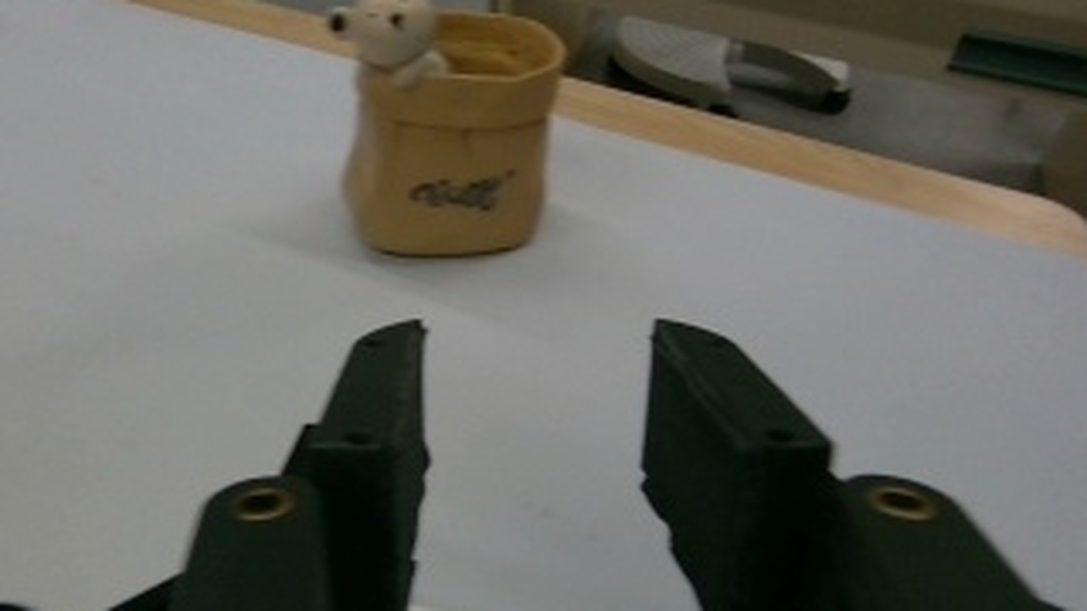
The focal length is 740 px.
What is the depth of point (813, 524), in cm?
7.4
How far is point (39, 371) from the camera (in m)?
0.24
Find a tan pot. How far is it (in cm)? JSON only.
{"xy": [446, 151], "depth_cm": 26.3}
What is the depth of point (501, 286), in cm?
28.7
